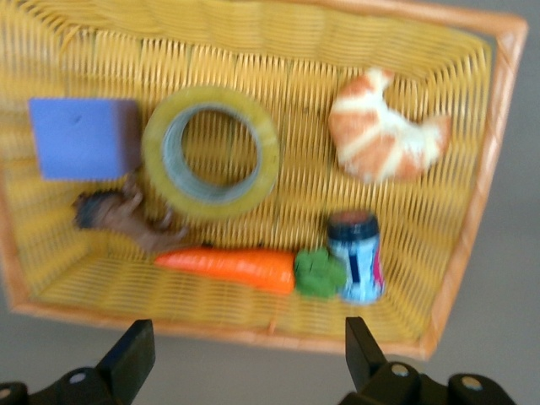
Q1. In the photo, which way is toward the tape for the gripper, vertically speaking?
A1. up

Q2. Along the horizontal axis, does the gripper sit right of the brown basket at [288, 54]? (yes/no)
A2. no

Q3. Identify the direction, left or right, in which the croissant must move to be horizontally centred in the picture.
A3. left

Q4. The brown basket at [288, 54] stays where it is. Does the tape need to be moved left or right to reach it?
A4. right

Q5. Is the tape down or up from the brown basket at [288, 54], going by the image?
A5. down

